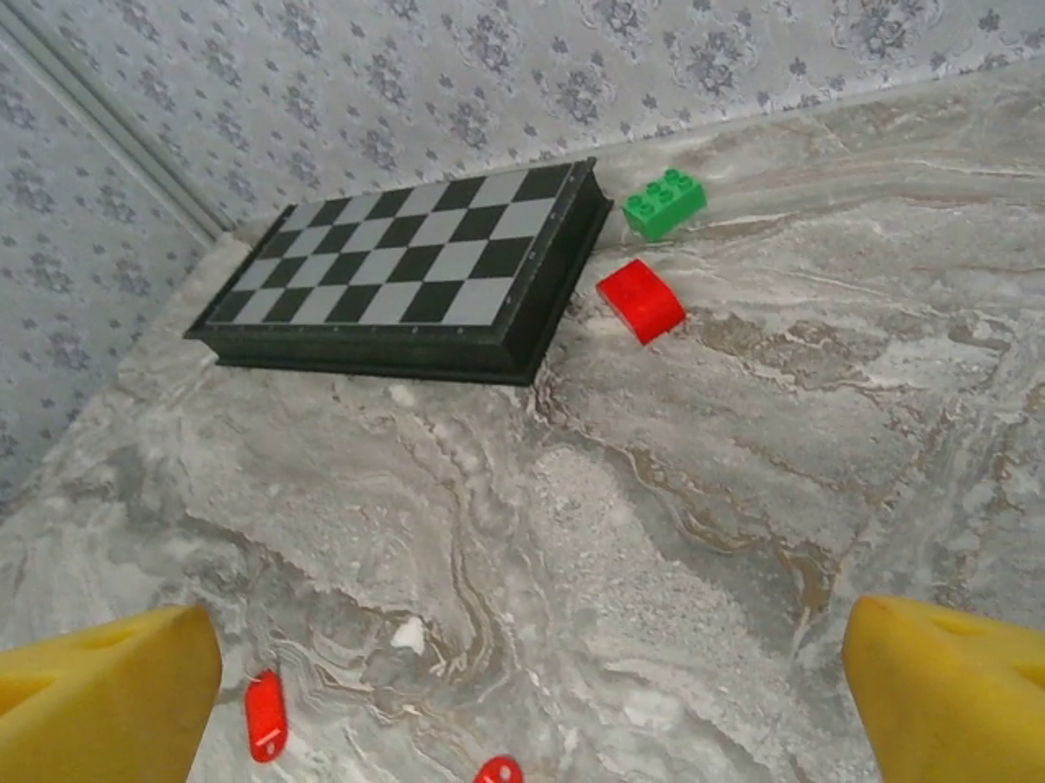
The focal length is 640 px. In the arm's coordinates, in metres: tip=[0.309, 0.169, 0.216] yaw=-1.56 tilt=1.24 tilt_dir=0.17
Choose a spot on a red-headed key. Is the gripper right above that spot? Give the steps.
Red-headed key: pixel (266, 710)
Where the gripper would land: below the picture
Offset right in the picture ≈ -0.241 m
Offset up in the picture ≈ 0.075 m
Picture right, in the arm's axes = (cos(yaw), sin(yaw)) = (cos(-1.56), sin(-1.56)) = (0.011, -1.000)
Picture up, in the arm's axes = (-sin(yaw), cos(yaw)) = (1.000, 0.011)
Move = offset right × picture right + offset up × picture up = -0.241 × (0.011, -1.000) + 0.075 × (1.000, 0.011) = (0.072, 0.242) m
New position = tip + move = (0.309, 0.169) + (0.072, 0.242) = (0.381, 0.411) m
Distance to move = √(0.072² + 0.242²) = 0.252 m
Lined up (within 0.02 m)? 0.252 ≥ 0.02, so no
